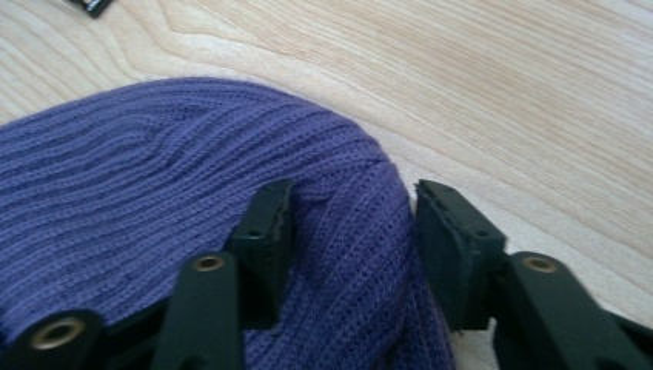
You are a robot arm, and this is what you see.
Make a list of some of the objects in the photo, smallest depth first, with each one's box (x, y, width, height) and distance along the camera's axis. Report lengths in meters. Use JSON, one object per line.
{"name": "black plastic part", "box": [149, 251, 96, 119], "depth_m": 0.060}
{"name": "black plastic part", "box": [491, 253, 159, 117], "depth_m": 0.061}
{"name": "black plastic part", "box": [0, 310, 105, 60], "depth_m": 0.061}
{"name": "black plastic part", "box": [225, 180, 69, 148], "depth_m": 0.082}
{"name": "black plastic part", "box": [416, 180, 91, 150], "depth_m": 0.083}

